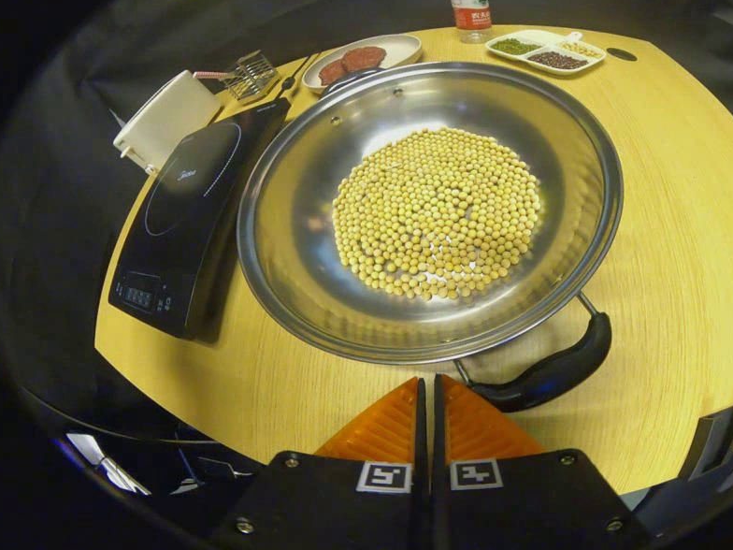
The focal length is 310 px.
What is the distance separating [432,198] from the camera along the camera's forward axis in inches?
8.38

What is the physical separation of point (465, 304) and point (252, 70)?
0.651 m

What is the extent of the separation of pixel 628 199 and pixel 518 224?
11.3 centimetres

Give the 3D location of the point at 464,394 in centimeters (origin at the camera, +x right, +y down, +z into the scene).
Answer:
(4.1, 6.2, 12.0)

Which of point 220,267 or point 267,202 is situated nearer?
point 267,202

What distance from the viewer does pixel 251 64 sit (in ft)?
1.457

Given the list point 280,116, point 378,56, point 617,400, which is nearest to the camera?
point 617,400

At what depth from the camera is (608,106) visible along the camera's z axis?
0.659 ft

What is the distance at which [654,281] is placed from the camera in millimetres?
139

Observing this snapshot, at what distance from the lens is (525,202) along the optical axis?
182mm

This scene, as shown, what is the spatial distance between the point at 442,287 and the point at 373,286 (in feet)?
0.155

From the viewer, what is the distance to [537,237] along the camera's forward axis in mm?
171

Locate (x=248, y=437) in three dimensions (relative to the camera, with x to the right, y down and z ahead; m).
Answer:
(-0.113, 0.162, 0.216)

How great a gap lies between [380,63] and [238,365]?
52.4 cm

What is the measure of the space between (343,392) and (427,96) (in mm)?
280

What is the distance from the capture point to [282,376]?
0.225 meters

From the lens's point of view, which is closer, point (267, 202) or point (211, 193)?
point (267, 202)

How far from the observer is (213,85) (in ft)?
1.870

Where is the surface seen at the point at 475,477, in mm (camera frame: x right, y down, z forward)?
(25, 63, 60)

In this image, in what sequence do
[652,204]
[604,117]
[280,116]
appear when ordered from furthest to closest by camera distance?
[280,116]
[604,117]
[652,204]

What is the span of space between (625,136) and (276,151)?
0.334 meters

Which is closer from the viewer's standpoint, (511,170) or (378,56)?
(511,170)

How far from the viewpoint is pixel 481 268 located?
0.597 ft
